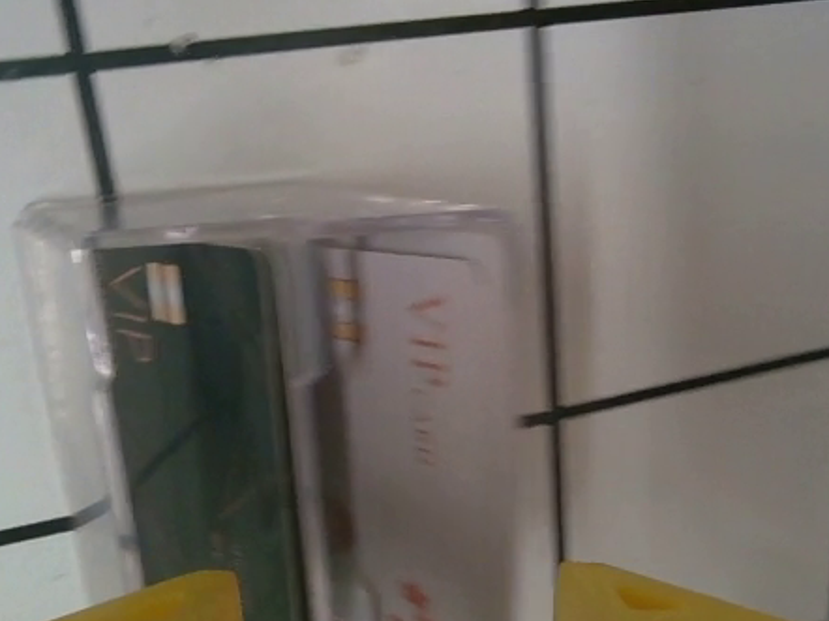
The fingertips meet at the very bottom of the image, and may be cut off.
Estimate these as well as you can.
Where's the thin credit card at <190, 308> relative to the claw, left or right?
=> left
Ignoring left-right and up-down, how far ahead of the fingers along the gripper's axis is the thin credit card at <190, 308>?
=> about 46 millimeters
